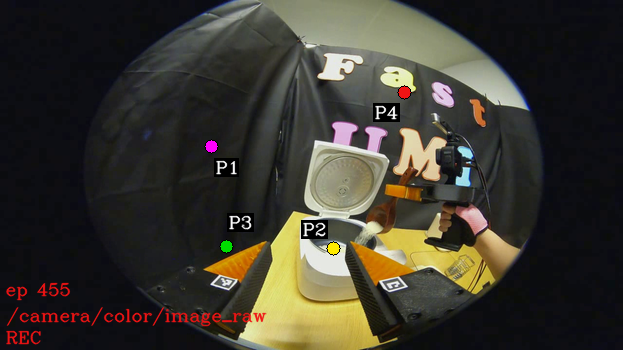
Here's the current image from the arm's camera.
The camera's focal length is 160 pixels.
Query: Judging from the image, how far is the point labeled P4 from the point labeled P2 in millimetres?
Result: ~1025 millimeters
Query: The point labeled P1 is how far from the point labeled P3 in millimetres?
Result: ~539 millimeters
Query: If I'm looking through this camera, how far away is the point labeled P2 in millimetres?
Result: ~461 millimeters
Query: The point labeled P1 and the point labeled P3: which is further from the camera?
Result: the point labeled P3
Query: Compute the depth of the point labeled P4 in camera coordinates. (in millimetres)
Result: ~688 millimeters
